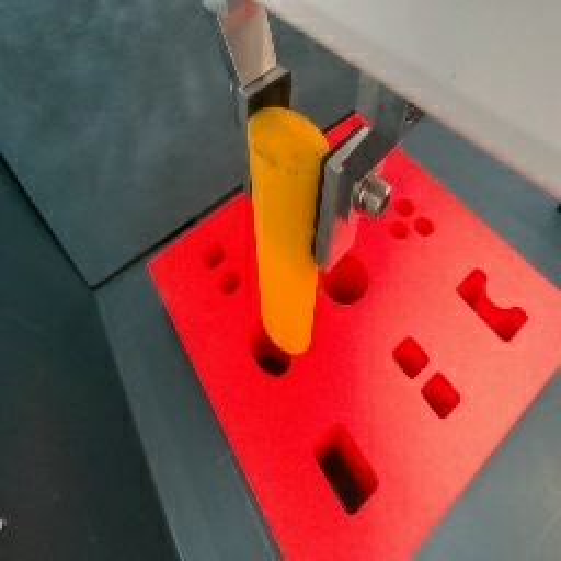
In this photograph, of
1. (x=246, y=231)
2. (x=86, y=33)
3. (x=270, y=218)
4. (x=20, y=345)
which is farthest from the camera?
(x=86, y=33)

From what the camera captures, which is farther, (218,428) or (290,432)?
(218,428)

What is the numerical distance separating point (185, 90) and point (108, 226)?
0.126 meters

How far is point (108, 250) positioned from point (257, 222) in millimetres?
248

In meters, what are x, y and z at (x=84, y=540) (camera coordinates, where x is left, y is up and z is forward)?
(0.098, -0.100, 0.175)

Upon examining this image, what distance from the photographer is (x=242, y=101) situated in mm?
128

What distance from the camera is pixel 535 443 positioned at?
0.798 ft

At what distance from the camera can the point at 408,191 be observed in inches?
11.43

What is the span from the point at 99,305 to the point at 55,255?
0.050 metres

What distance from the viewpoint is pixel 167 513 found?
0.241 metres

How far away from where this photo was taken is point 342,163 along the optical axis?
10.5 cm

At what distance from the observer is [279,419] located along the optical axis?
21.5cm

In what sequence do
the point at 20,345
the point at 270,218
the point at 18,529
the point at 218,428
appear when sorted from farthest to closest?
1. the point at 218,428
2. the point at 20,345
3. the point at 18,529
4. the point at 270,218

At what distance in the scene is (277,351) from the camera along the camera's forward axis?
0.265 meters

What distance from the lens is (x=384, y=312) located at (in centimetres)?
24.2

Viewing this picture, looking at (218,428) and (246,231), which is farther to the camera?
(246,231)

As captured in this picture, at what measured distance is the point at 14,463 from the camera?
0.163 meters

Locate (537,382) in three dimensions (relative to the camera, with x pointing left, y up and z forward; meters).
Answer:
(-0.165, -0.047, 0.212)

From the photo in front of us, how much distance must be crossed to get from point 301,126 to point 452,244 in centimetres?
19.2

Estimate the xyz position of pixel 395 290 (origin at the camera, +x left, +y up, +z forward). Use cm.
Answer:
(-8.8, -0.4, 24.9)

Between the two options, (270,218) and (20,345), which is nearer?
(270,218)

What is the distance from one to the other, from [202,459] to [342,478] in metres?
0.103

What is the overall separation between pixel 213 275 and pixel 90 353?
0.361 feet
